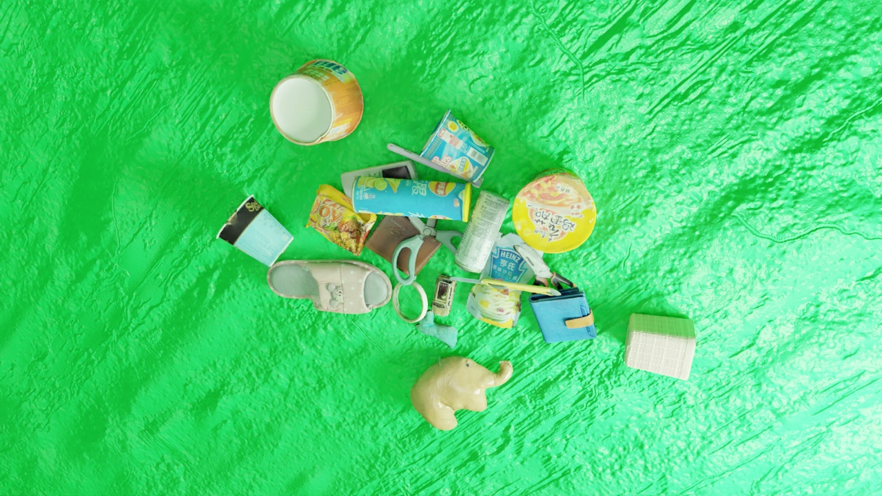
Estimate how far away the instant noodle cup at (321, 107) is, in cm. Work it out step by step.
Endpoints: (269, 103), (363, 103)
Physical size ≈ 16.8 cm
Size in pixels = 363 − 269 = 94 px
Focal length ≈ 630 px
Depth = focal length × physical size ÷ size in pixels = 630 × 16.8 ÷ 94 = 112.6 cm
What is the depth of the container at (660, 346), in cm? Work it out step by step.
Endpoints: (626, 346), (695, 346)
Physical size ≈ 12.7 cm
Size in pixels = 695 − 626 = 69 px
Depth = focal length × physical size ÷ size in pixels = 630 × 12.7 ÷ 69 = 116.0 cm
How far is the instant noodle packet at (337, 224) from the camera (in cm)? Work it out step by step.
Endpoints: (313, 202), (367, 236)
Physical size ≈ 12.4 cm
Size in pixels = √((367 − 313)² + (236 − 202)²) = 64 px
Depth = focal length × physical size ÷ size in pixels = 630 × 12.4 ÷ 64 = 122.1 cm
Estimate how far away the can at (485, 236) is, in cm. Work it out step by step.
Endpoints: (497, 195), (466, 271)
Physical size ≈ 15.1 cm
Size in pixels = √((497 − 466)² + (271 − 195)²) = 82 px
Depth = focal length × physical size ÷ size in pixels = 630 × 15.1 ÷ 82 = 116.0 cm
